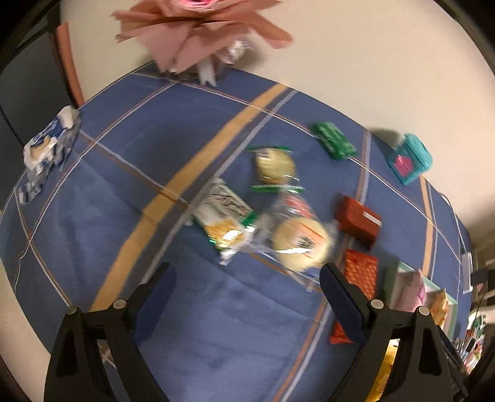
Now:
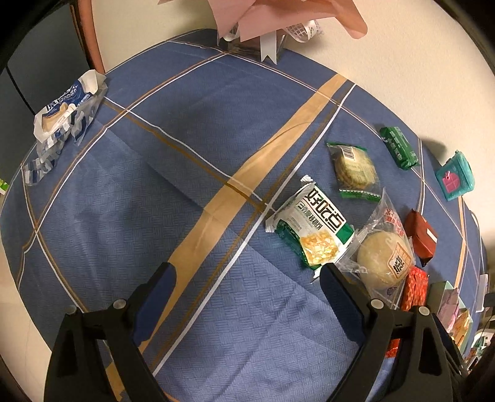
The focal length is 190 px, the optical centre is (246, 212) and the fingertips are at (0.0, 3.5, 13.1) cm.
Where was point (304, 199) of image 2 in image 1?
[211, 196]
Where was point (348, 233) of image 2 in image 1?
[252, 219]
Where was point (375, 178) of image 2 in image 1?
[293, 171]
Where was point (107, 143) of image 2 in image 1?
[81, 169]
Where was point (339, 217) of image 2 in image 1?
[244, 208]
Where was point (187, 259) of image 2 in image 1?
[130, 251]
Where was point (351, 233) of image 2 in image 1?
[254, 219]
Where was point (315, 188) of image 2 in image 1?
[221, 186]
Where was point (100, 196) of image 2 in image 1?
[76, 210]
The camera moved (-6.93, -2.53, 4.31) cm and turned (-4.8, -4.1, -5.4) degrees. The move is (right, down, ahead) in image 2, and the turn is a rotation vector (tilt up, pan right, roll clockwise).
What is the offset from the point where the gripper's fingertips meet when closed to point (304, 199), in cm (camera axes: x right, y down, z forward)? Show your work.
Match in image 1: (211, 196)
Lens distortion: small
Without the rotation = (211, 196) rotated by (4.8, 4.1, 5.4) degrees = (227, 177)
Parallax in x = 227 - 304 = -77 px
Pixels from centre = 227 - 246 = -19 px
Depth = (focal length × move right - pixels from centre × move ahead) / parallax = (190 × (-6.93) - (-19) × 4.31) / (-77) = (-1316.7 - (-81.89)) / (-77) = -1234.81 / (-77) = 16.0 cm
Right of the camera ≈ 5.1 cm
Down from the camera ≈ -1.1 cm
From the fingertips = (right, down, depth) - fingertips = (5.1, -1.1, 16.0) - (0.0, 3.5, 13.1) = (5.1, -4.6, 2.9) cm
Between the fingers? no
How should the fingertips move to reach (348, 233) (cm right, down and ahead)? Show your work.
Match in image 1: (252, 219)
Lens distortion: too large to triangulate
Depth by eye ≈ 15.0 cm
Right of the camera ≈ 9.0 cm
Down from the camera ≈ 1.8 cm
From the fingertips = (right, down, depth) - fingertips = (9.0, 1.8, 15.0) - (0.0, 3.5, 13.1) = (9.0, -1.7, 1.9) cm
Between the fingers? no
